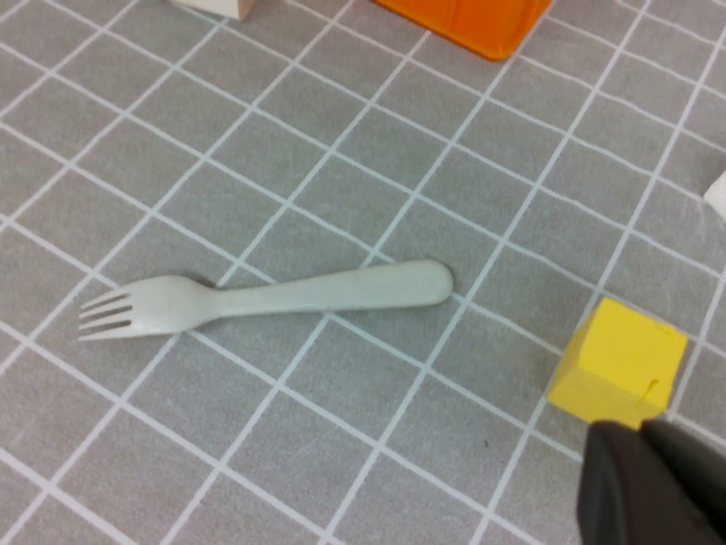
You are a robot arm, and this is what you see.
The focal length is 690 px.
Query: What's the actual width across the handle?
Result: That'd be about 1.6 centimetres.
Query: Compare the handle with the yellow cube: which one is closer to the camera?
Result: The yellow cube is closer to the camera.
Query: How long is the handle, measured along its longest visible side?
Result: It measures roughly 10.0 centimetres.
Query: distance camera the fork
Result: About 27.6 centimetres from the camera.
